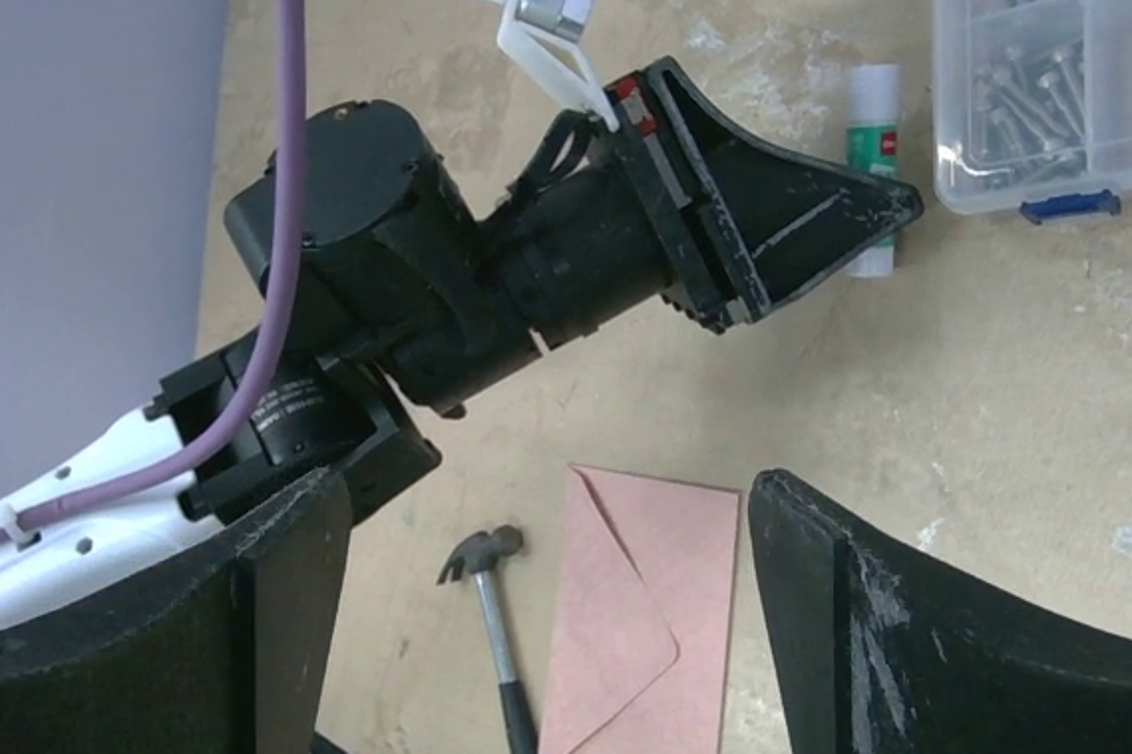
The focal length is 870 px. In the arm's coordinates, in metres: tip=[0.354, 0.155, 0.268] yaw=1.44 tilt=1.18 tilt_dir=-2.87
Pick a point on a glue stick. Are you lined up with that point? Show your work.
Glue stick: at (874, 80)
Going straight down, the gripper lands at: (1005, 561)
Gap right in the picture ≈ -0.013 m
Gap up in the picture ≈ 0.184 m
Picture right, in the arm's axes = (cos(yaw), sin(yaw)) = (cos(1.44), sin(1.44)) = (0.130, 0.991)
Picture up, in the arm's axes = (-sin(yaw), cos(yaw)) = (-0.991, 0.130)
Move = gap right · picture right + gap up · picture up = -0.013 · (0.130, 0.991) + 0.184 · (-0.991, 0.130) = (-0.184, 0.011) m
Target = tip + move = (0.354, 0.155) + (-0.184, 0.011) = (0.170, 0.166) m
Length of the move = √((-0.184)² + 0.011²) = 0.184 m
Lined up (within 0.02 m)? 0.184 ≥ 0.02, so no
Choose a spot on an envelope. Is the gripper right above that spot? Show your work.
Envelope: at (639, 647)
Going straight down, the gripper lands at: (1005, 561)
Gap right in the picture ≈ -0.179 m
Gap up in the picture ≈ -0.041 m
Picture right, in the arm's axes = (cos(yaw), sin(yaw)) = (cos(1.44), sin(1.44)) = (0.130, 0.991)
Picture up, in the arm's axes = (-sin(yaw), cos(yaw)) = (-0.991, 0.130)
Move = gap right · picture right + gap up · picture up = -0.179 · (0.130, 0.991) + (-0.041) · (-0.991, 0.130) = (0.017, -0.183) m
Target = tip + move = (0.354, 0.155) + (0.017, -0.183) = (0.371, -0.028) m
Length of the move = √(0.017² + (-0.183)²) = 0.184 m
Lined up (within 0.02 m)? 0.184 ≥ 0.02, so no
